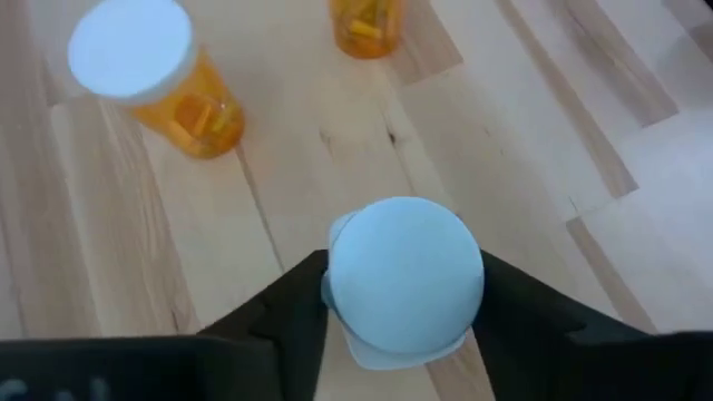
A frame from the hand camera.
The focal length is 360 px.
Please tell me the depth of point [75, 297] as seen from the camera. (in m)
Maybe 0.17 m.

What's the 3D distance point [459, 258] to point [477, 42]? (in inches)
Estimated: 6 in.

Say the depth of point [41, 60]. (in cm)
That's 21 cm.

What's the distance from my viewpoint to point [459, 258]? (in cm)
About 9 cm.

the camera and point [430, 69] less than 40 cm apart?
yes

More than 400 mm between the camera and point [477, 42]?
no

